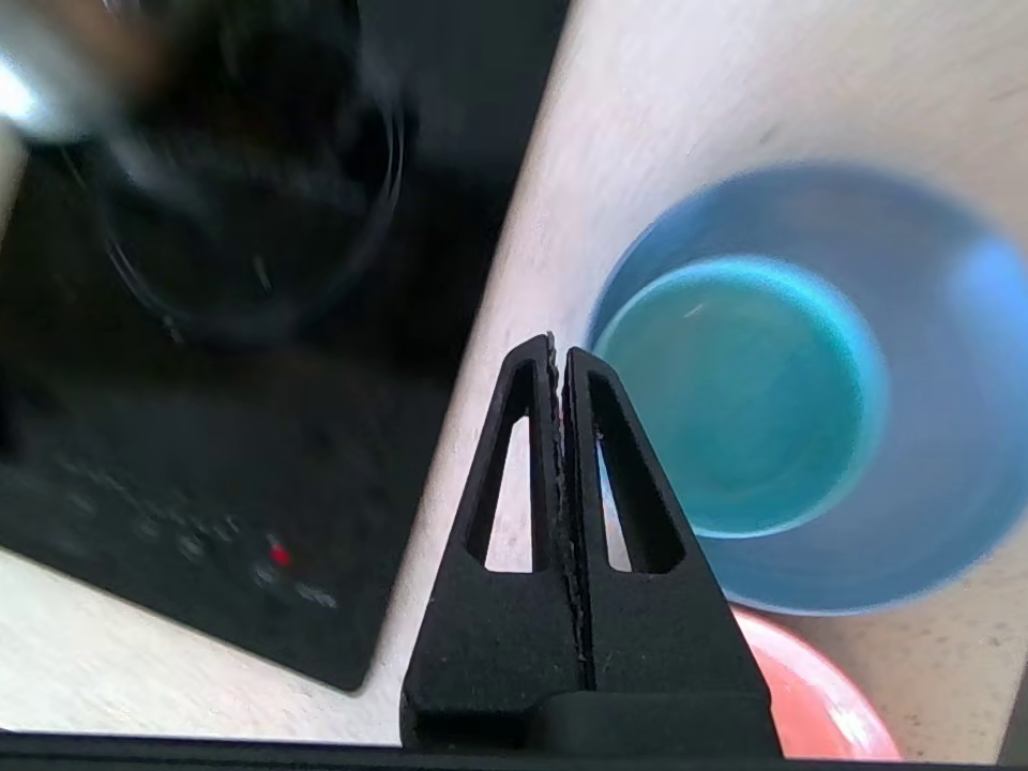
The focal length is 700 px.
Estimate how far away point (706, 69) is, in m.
0.35
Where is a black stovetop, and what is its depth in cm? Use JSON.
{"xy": [225, 428], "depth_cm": 38.2}
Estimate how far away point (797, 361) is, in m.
0.31
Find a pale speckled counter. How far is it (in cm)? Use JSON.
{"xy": [717, 95], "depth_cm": 35.0}
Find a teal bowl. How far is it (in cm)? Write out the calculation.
Pixel: (743, 397)
Edge pixels: (688, 263), (826, 511)
Apparent size = sqrt((826 - 688)^2 + (511 - 263)^2) = 284 px
Physical size ≈ 12.0 cm
Distance = focal length * physical size / apparent size = 700 * 12.0 / 284 = 29.6 cm
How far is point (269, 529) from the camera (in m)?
0.37
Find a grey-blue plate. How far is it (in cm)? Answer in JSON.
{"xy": [974, 376], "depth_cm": 31.4}
